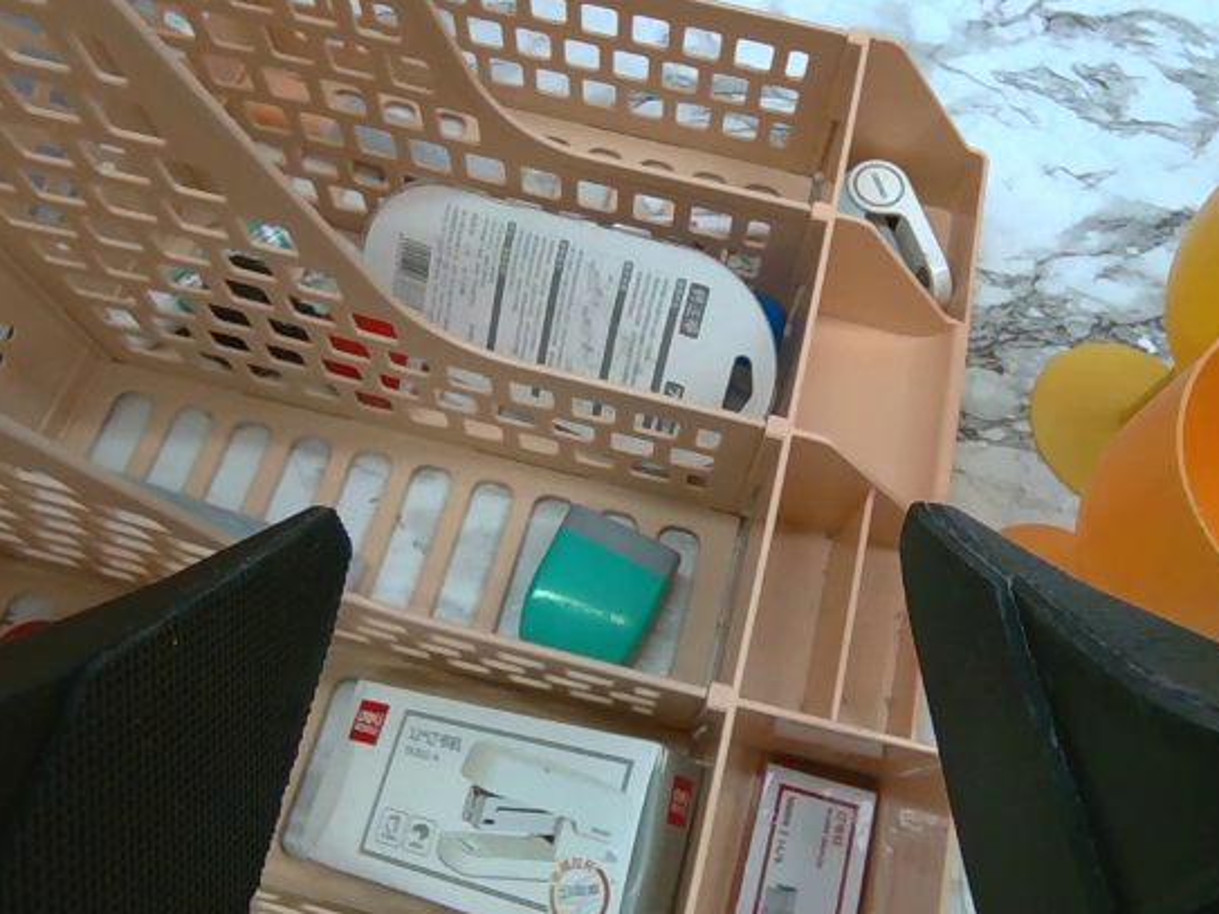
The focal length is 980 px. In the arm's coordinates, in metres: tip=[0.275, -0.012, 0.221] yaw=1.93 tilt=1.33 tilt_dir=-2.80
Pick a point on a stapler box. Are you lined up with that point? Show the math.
Stapler box: pixel (510, 814)
Where the gripper would land if lowered vertically: (612, 686)
Gap right in the picture ≈ -0.027 m
Gap up in the picture ≈ -0.032 m
Picture right, in the arm's axes = (cos(yaw), sin(yaw)) = (cos(1.93), sin(1.93)) = (-0.352, 0.936)
Picture up, in the arm's axes = (-sin(yaw), cos(yaw)) = (-0.936, -0.352)
Move = gap right × picture right + gap up × picture up = -0.027 × (-0.352, 0.936) + (-0.032) × (-0.936, -0.352) = (0.039, -0.014) m
New position = tip + move = (0.275, -0.012) + (0.039, -0.014) = (0.314, -0.026) m
Length of the move = √(0.039² + (-0.014)²) = 0.041 m
Lined up (within 0.02 m)? 0.041 ≥ 0.02, so no
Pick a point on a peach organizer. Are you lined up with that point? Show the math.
Peach organizer: pixel (95, 72)
Where the gripper would land if lowered vertically: (612, 686)
Gap right in the picture ≈ -0.114 m
Gap up in the picture ≈ 0.108 m
Picture right, in the arm's axes = (cos(yaw), sin(yaw)) = (cos(1.93), sin(1.93)) = (-0.352, 0.936)
Picture up, in the arm's axes = (-sin(yaw), cos(yaw)) = (-0.936, -0.352)
Move = gap right × picture right + gap up × picture up = -0.114 × (-0.352, 0.936) + 0.108 × (-0.936, -0.352) = (-0.061, -0.145) m
New position = tip + move = (0.275, -0.012) + (-0.061, -0.145) = (0.214, -0.157) m
Length of the move = √((-0.061)² + (-0.145)²) = 0.157 m
Lined up (within 0.02 m)? 0.157 ≥ 0.02, so no
